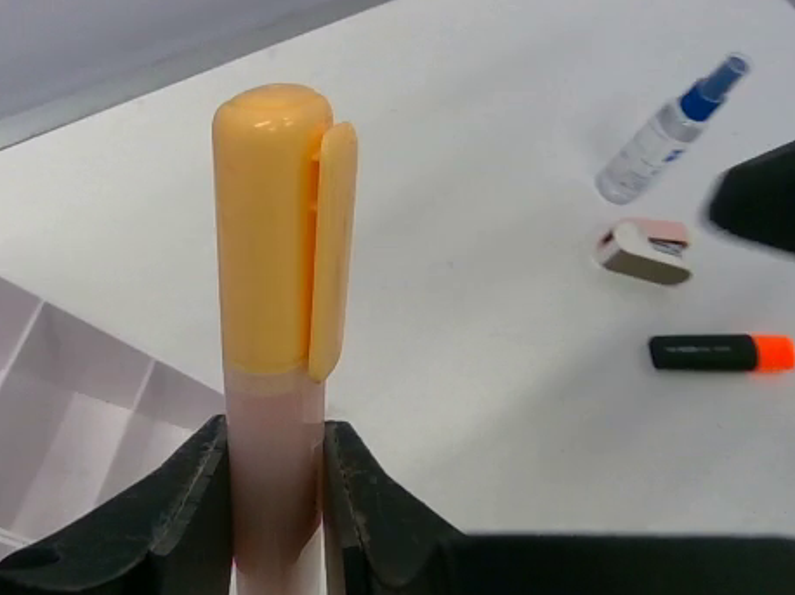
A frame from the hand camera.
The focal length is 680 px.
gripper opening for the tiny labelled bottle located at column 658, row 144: 1.2 in
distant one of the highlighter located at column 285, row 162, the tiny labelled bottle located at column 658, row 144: the tiny labelled bottle
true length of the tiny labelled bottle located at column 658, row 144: 5.1 in
